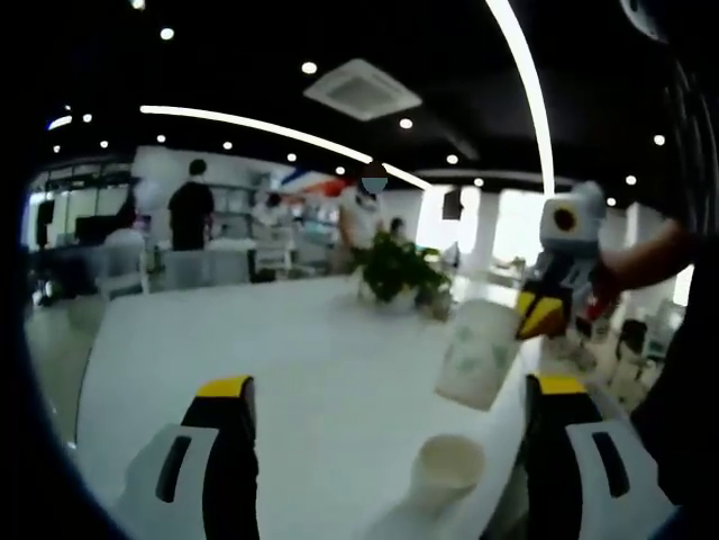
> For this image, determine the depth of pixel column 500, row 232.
Around 4.78m
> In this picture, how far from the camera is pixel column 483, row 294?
Around 1.48m
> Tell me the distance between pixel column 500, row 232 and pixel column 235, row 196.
Around 5.70m
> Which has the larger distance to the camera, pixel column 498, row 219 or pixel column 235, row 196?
Pixel column 498, row 219
